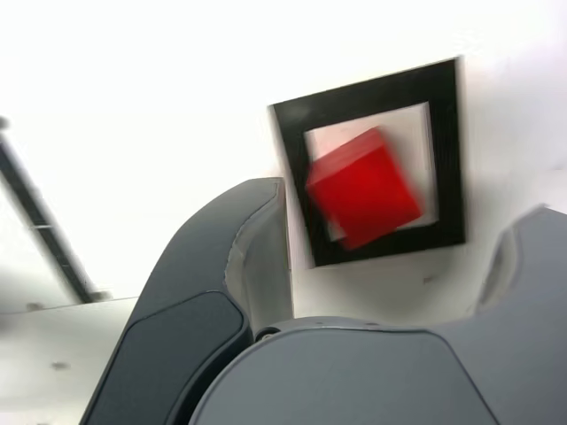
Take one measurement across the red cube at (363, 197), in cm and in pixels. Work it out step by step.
True size: about 5.2 cm
Edges: (337, 148), (383, 234)
Apparent size = sqrt((383 - 337)^2 + (234 - 148)^2) = 98 px
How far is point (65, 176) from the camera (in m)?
0.22
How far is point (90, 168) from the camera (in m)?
0.22
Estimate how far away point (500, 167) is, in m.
0.19
